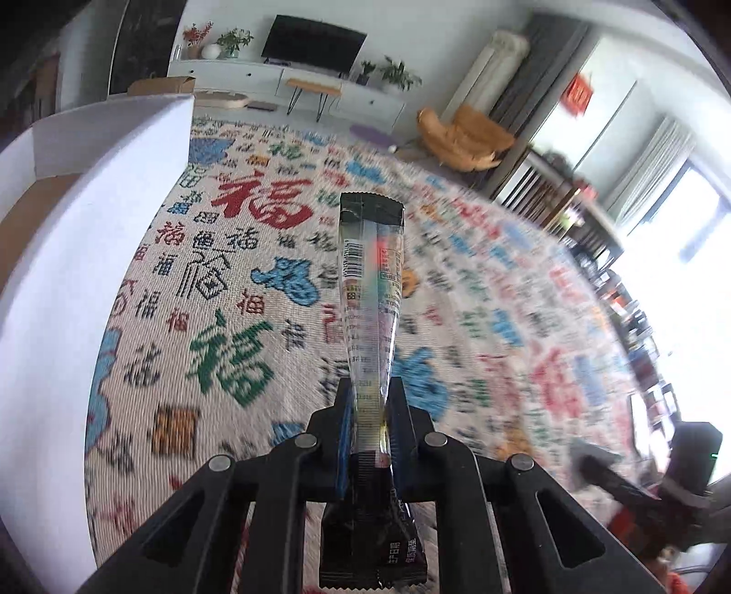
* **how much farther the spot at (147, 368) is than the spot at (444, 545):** 10.3cm
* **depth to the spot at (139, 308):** 16.4cm
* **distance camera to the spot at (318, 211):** 31.6cm
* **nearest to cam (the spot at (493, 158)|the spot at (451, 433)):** The spot at (451, 433)
